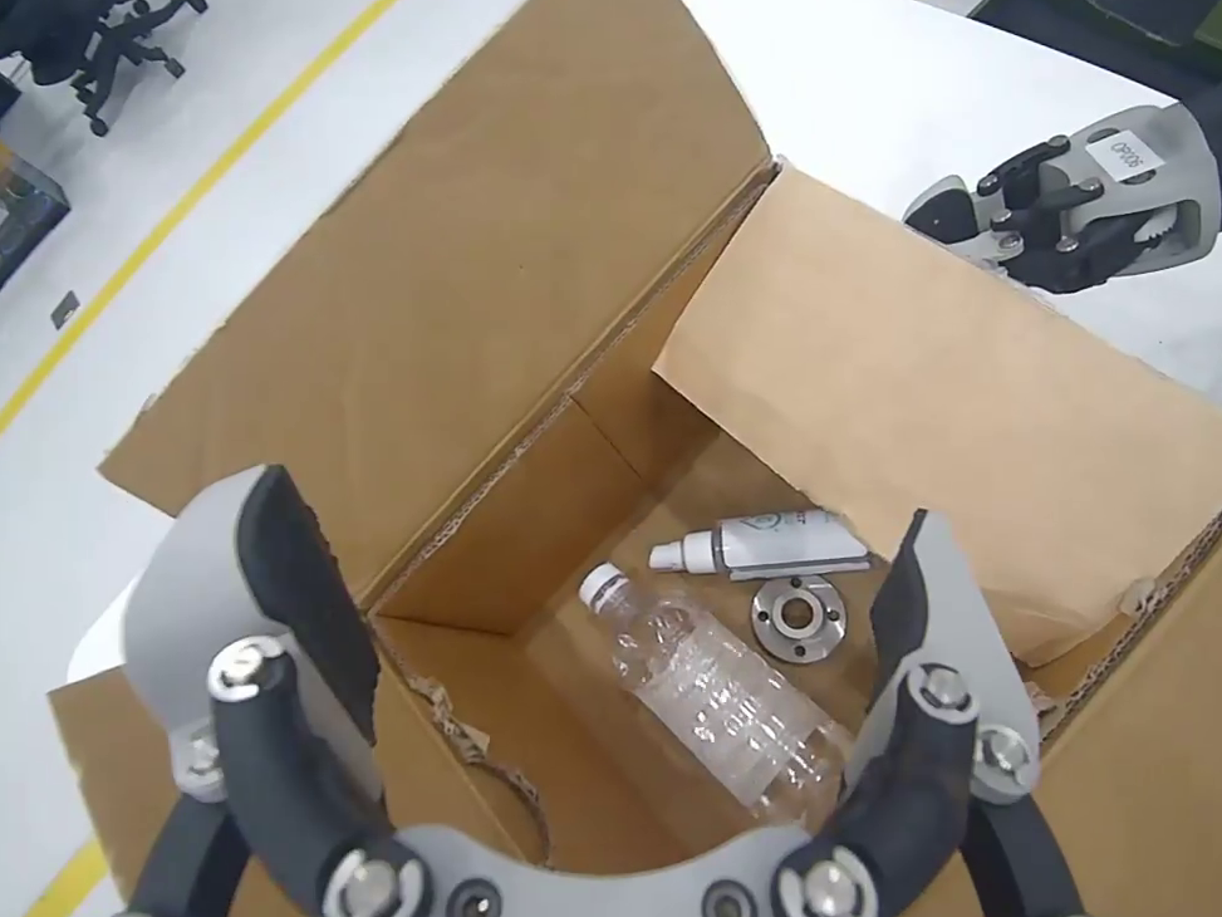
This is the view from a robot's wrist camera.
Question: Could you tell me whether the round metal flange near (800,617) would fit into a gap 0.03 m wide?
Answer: Nope

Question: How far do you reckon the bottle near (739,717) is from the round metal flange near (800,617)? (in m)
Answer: ~0.070 m

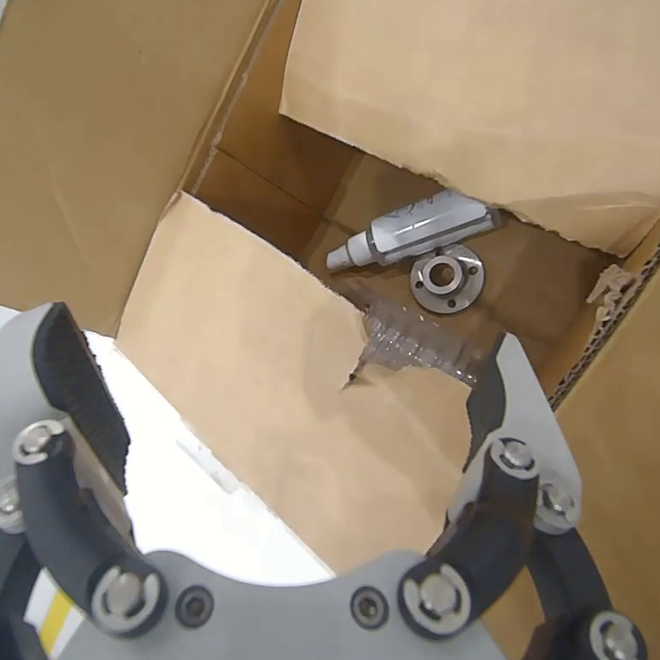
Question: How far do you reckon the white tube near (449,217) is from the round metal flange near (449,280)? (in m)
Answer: ~0.051 m

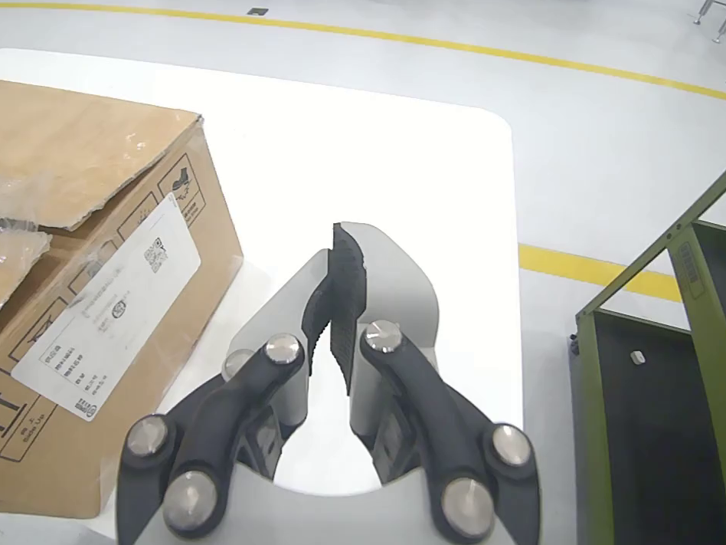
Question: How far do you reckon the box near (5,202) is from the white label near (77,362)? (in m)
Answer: ~0.096 m

